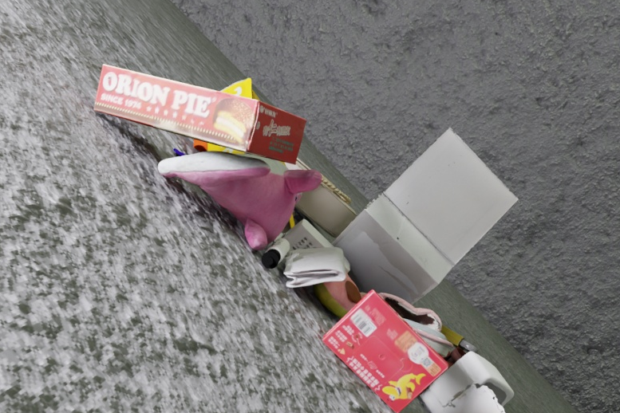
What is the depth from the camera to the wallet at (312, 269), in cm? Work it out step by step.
Edges: (282, 271), (349, 262)
Real size across the line of sight ≈ 9.2 cm
Size in the image = √((349 − 282)² + (271 − 262)²) = 68 px
Focal length ≈ 730 px
Distance from the camera = focal length × real size / size in the image = 730 × 9.2 / 68 = 98.8 cm
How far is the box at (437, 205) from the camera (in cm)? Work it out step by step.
Edges: (359, 285), (485, 163)
Real size across the line of sight ≈ 28.2 cm
Size in the image = √((485 − 359)² + (285 − 163)²) = 175 px
Distance from the camera = focal length × real size / size in the image = 730 × 28.2 / 175 = 117.6 cm
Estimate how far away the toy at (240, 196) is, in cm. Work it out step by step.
Edges: (164, 158), (269, 244)
Real size across the line of sight ≈ 18.0 cm
Size in the image = √((269 − 164)² + (244 − 158)²) = 136 px
Distance from the camera = focal length × real size / size in the image = 730 × 18.0 / 136 = 96.6 cm
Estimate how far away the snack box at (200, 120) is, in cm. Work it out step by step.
Edges: (98, 85), (302, 140)
Real size across the line of sight ≈ 25.4 cm
Size in the image = √((302 − 98)² + (140 − 85)²) = 211 px
Distance from the camera = focal length × real size / size in the image = 730 × 25.4 / 211 = 87.9 cm
